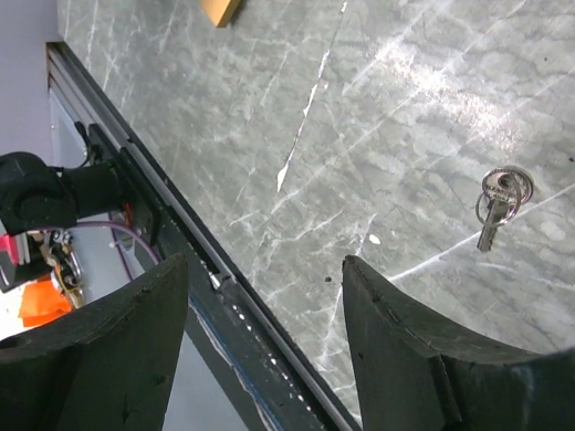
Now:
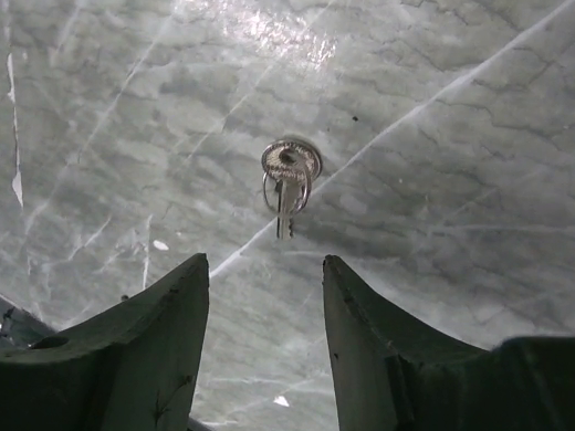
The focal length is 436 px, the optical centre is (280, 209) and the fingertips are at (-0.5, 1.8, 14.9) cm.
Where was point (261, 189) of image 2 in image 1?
[474, 206]
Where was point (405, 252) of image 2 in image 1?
out of view
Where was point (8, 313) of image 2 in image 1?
[228, 276]
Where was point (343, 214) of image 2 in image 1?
[541, 238]
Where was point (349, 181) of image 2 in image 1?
[554, 210]
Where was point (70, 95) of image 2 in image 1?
[347, 116]
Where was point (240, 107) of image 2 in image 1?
[475, 140]
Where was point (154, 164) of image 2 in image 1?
[392, 173]
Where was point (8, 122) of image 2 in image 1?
[295, 129]
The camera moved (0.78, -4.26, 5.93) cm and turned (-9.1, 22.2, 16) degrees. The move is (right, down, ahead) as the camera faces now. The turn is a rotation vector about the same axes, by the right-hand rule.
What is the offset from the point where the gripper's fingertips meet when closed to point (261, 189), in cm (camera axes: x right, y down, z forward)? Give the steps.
Match in image 1: (474, 206)
Lens distortion: small
With the camera's turn undone = (474, 206) rotated by (9.1, -22.2, -16) degrees = (280, 112)
Disparity in y = 112 - 189 = -77 px
Pixels from centre = 112 - 209 = -97 px
Depth = (focal length · move down - pixels from centre · move ahead) / disparity = (436 · (-4.26) - (-97) · 5.93) / (-77) = (-1857.36 - (-575.21)) / (-77) = -1282.15 / (-77) = 16.7 cm
Right of the camera = (x - centre x) · depth / focal length = (261 - 280) · 16.7 / 436 = -0.7 cm
Down from the camera = (y - centre y) · depth / focal length = (189 - 209) · 16.7 / 436 = -0.8 cm
Offset = (right, down, depth) - fingertips = (-0.7, -0.8, 16.7) - (-0.5, 1.8, 14.9) = (-0.2, -2.6, 1.8) cm
Between the fingers? no
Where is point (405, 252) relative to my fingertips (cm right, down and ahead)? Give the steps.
Match in image 1: out of view, so can't triangulate
Estimated depth ≈ 15.3 cm
Right of the camera = (x - centre x) · depth / focal length = (405 - 280) · 15.3 / 436 = 4.4 cm
Down from the camera = (y - centre y) · depth / focal length = (252 - 209) · 15.3 / 436 = 1.5 cm
Offset = (right, down, depth) - fingertips = (4.4, 1.5, 15.3) - (-0.5, 1.8, 14.9) = (4.9, -0.3, 0.4) cm
Between the fingers? maybe
